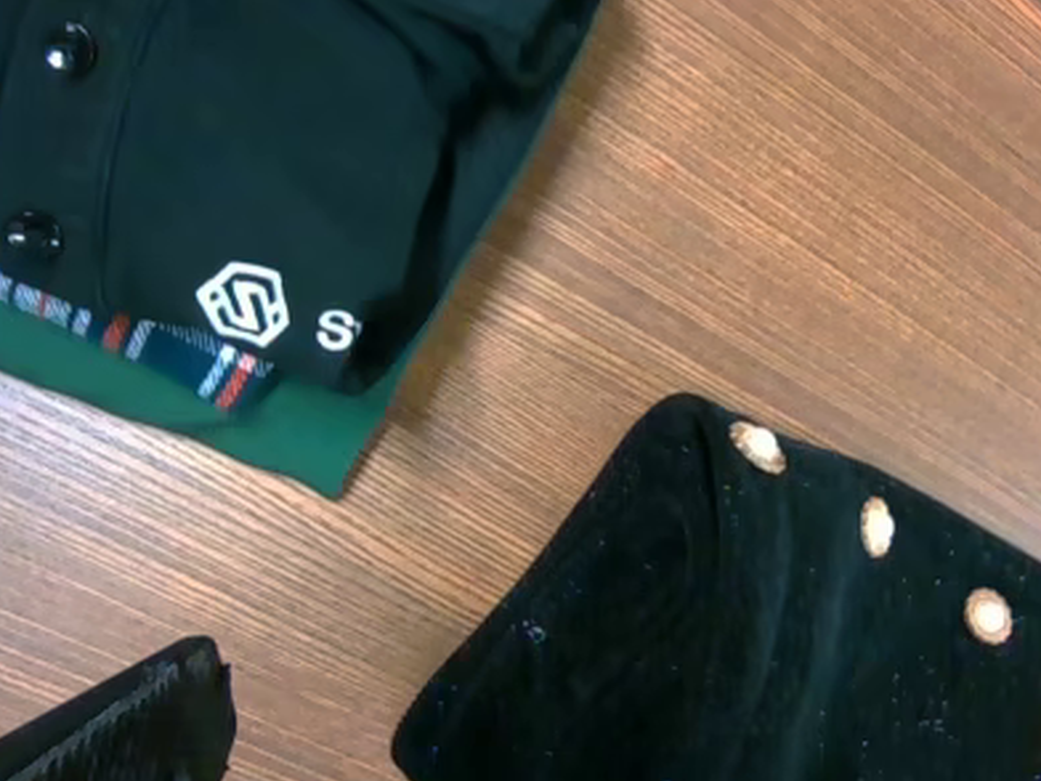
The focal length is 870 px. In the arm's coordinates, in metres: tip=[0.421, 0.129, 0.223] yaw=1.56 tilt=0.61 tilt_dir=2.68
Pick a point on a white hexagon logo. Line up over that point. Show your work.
White hexagon logo: pixel (242, 296)
Going straight down, the gripper lands at: (451, 515)
Gap right in the image: about -0.062 m
Gap up in the image: about 0.062 m
Image right, in the arm's axes = (cos(yaw), sin(yaw)) = (cos(1.56), sin(1.56)) = (0.011, 1.000)
Image up, in the arm's axes = (-sin(yaw), cos(yaw)) = (-1.000, 0.011)
Move = gap right * image right + gap up * image up = -0.062 * (0.011, 1.000) + 0.062 * (-1.000, 0.011) = (-0.063, -0.061) m
Goal = tip + move = (0.421, 0.129) + (-0.063, -0.061) = (0.358, 0.068) m
Length of the move = sqrt((-0.063)^2 + (-0.061)^2) = 0.088 m
Lined up before the move (within 0.02 m)? 0.088 >= 0.02, so no
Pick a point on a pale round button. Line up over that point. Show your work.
Pale round button: pixel (986, 604)
Going straight down, the gripper lands at: (451, 515)
Gap right in the image: about 0.225 m
Gap up in the image: about -0.040 m
Image right, in the arm's axes = (cos(yaw), sin(yaw)) = (cos(1.56), sin(1.56)) = (0.011, 1.000)
Image up, in the arm's axes = (-sin(yaw), cos(yaw)) = (-1.000, 0.011)
Move = gap right * image right + gap up * image up = 0.225 * (0.011, 1.000) + (-0.040) * (-1.000, 0.011) = (0.042, 0.225) m
Goal = tip + move = (0.421, 0.129) + (0.042, 0.225) = (0.463, 0.354) m
Length of the move = sqrt(0.042^2 + 0.225^2) = 0.229 m
Lined up before the move (within 0.02 m)? 0.229 >= 0.02, so no
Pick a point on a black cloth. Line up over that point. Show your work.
Black cloth: pixel (288, 120)
Going straight down, the gripper lands at: (451, 515)
Gap right in the image: about -0.053 m
Gap up in the image: about 0.106 m
Image right, in the arm's axes = (cos(yaw), sin(yaw)) = (cos(1.56), sin(1.56)) = (0.011, 1.000)
Image up, in the arm's axes = (-sin(yaw), cos(yaw)) = (-1.000, 0.011)
Move = gap right * image right + gap up * image up = -0.053 * (0.011, 1.000) + 0.106 * (-1.000, 0.011) = (-0.107, -0.052) m
Goal = tip + move = (0.421, 0.129) + (-0.107, -0.052) = (0.314, 0.077) m
Length of the move = sqrt((-0.107)^2 + (-0.052)^2) = 0.119 m
Lined up before the move (within 0.02 m)? 0.119 >= 0.02, so no
